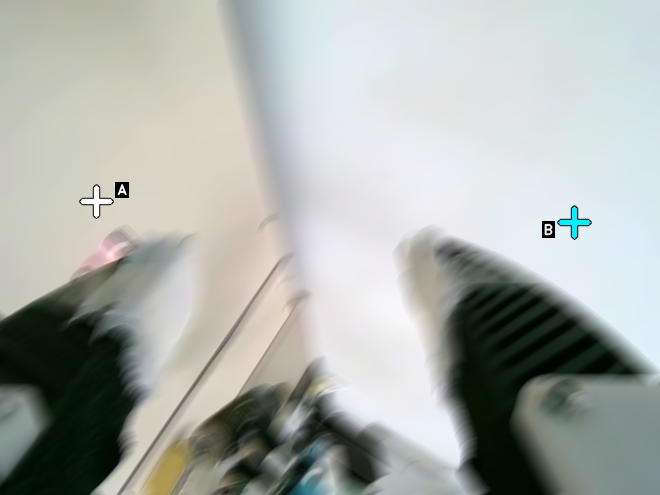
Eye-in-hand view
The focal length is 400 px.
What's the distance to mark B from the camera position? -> 41.5 centimeters
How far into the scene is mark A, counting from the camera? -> 33.8 centimeters
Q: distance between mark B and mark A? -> 45.8 centimeters
